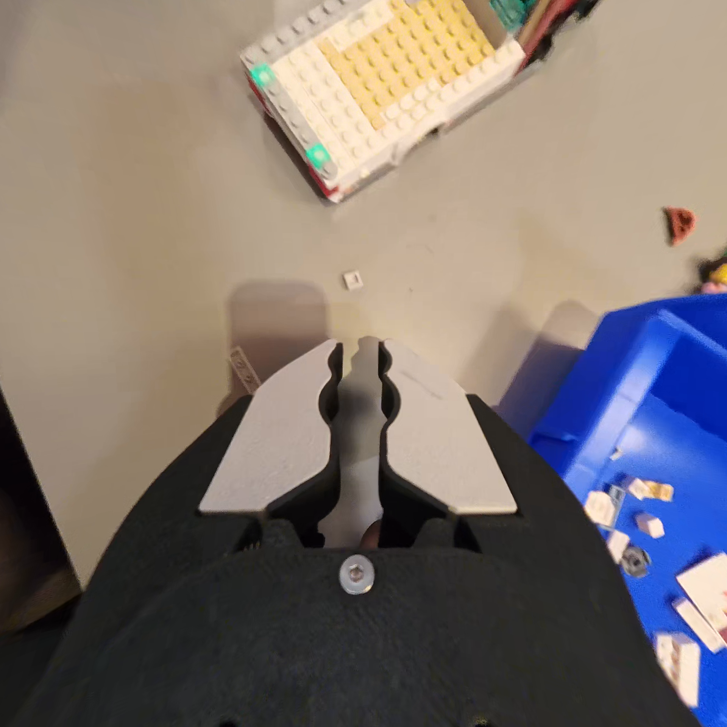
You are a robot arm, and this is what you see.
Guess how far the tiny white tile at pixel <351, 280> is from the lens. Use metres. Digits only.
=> 0.159
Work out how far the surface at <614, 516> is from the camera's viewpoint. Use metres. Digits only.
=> 0.164
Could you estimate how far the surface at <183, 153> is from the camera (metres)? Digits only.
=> 0.152
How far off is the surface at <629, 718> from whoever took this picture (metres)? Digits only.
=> 0.037
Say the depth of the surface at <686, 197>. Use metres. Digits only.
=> 0.174
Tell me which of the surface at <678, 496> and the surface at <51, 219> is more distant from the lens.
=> surface at <678, 496>
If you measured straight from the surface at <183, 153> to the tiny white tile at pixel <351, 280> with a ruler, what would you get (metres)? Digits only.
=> 0.104
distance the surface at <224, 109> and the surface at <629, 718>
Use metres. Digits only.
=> 0.231
